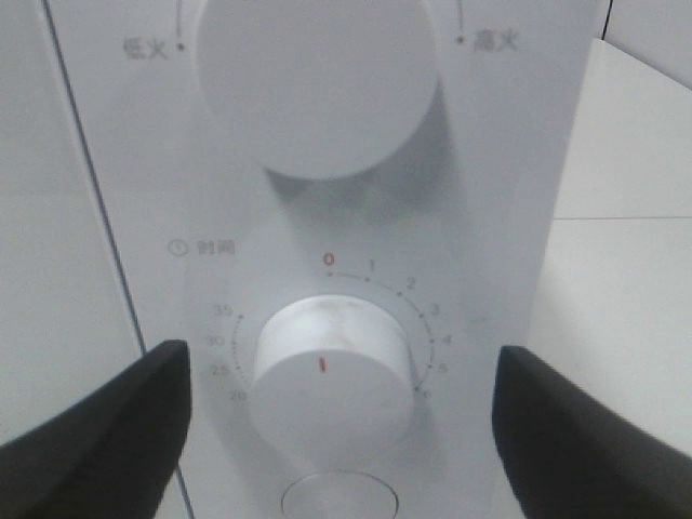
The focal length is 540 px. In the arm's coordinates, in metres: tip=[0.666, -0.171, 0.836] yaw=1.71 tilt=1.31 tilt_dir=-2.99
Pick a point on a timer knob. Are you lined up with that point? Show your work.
Timer knob: at (336, 384)
Spot straight below the gripper: (347, 380)
Offset right in the picture ≈ -0.003 m
Offset up in the picture ≈ -0.004 m
Picture right, in the arm's axes = (cos(yaw), sin(yaw)) = (cos(1.71), sin(1.71)) = (-0.139, 0.990)
Picture up, in the arm's axes = (-sin(yaw), cos(yaw)) = (-0.990, -0.139)
Move = offset right · picture right + offset up · picture up = -0.003 · (-0.139, 0.990) + (-0.004) · (-0.990, -0.139) = (0.004, -0.002) m
New position = tip + move = (0.666, -0.171) + (0.004, -0.002) = (0.670, -0.173) m
Distance to move = √(0.004² + (-0.002)²) = 0.004 m
Lined up (within 0.02 m)? 0.004 < 0.02, so yes
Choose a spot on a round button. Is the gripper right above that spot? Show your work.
Round button: at (338, 498)
Spot straight below the gripper: (347, 380)
Offset right in the picture ≈ -0.005 m
Offset up in the picture ≈ 0.008 m (measured in the arm's xy plane; from this camera angle, the point appears below the landing spot)
Picture right, in the arm's axes = (cos(yaw), sin(yaw)) = (cos(1.71), sin(1.71)) = (-0.139, 0.990)
Picture up, in the arm's axes = (-sin(yaw), cos(yaw)) = (-0.990, -0.139)
Move = offset right · picture right + offset up · picture up = -0.005 · (-0.139, 0.990) + 0.008 · (-0.990, -0.139) = (-0.007, -0.006) m
New position = tip + move = (0.666, -0.171) + (-0.007, -0.006) = (0.659, -0.177) m
Distance to move = √((-0.007)² + (-0.006)²) = 0.009 m
Lined up (within 0.02 m)? 0.009 < 0.02, so yes
